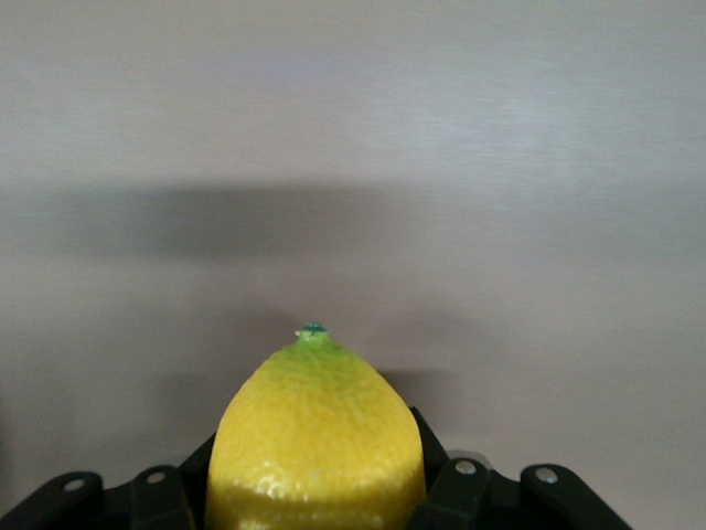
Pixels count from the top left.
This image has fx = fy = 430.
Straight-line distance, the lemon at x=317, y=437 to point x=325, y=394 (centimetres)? 1.1
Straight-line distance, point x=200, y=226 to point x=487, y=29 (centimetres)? 13.6
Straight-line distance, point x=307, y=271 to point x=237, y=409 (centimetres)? 7.7
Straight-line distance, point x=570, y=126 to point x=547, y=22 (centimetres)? 3.9
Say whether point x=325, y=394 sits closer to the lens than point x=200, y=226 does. Yep.
